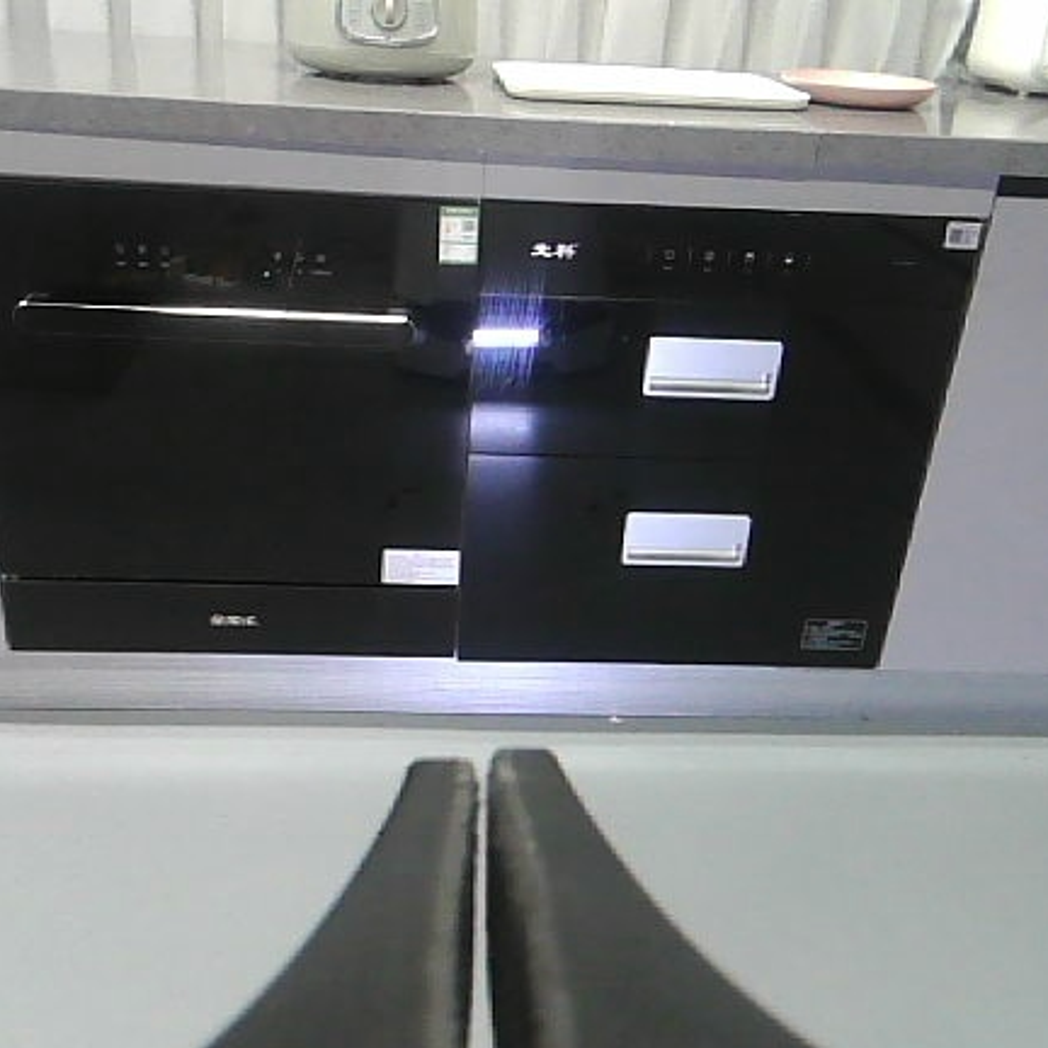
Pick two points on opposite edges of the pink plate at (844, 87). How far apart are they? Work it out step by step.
Actual size ≈ 18.7 cm
Endpoints: (781, 81), (928, 96)
Size in the image = √((928 − 781)² + (96 − 81)²) = 148 px
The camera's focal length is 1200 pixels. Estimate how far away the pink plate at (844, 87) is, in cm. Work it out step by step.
Distance = focal length × actual size / size in the image = 1200 × 18.7 / 148 = 151.6 cm
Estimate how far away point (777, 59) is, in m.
1.903
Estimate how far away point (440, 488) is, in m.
1.513
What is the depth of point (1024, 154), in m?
1.346
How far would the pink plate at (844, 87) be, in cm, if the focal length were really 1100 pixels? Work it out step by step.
Distance = focal length × actual size / size in the image = 1100 × 18.7 / 148 = 139.0 cm
